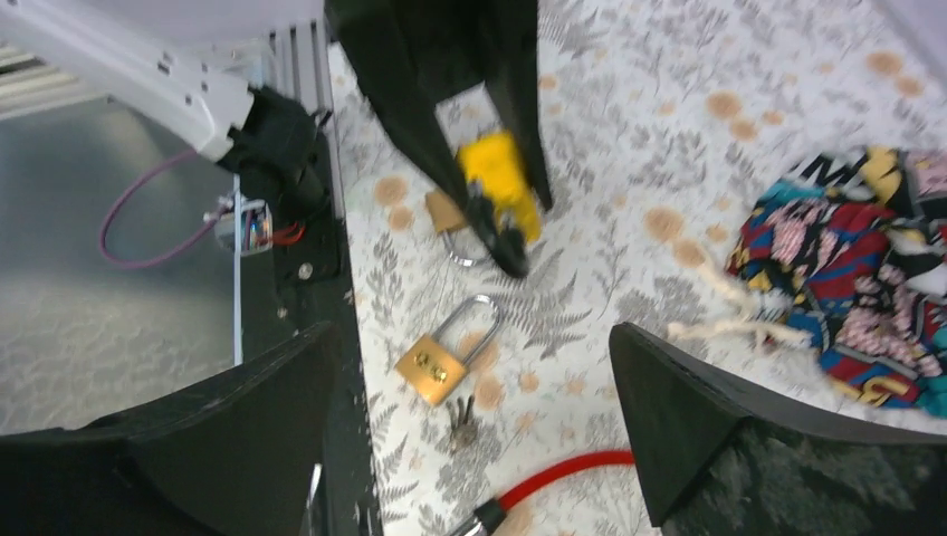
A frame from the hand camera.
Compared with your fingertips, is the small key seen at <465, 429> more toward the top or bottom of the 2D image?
Bottom

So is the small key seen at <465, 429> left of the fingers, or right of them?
Left

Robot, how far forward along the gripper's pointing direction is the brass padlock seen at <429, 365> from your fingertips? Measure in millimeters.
Approximately 144mm

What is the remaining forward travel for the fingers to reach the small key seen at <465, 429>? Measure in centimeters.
Approximately 9.2cm

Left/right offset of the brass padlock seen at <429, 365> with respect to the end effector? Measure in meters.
0.045m left

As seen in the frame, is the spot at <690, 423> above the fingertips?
No

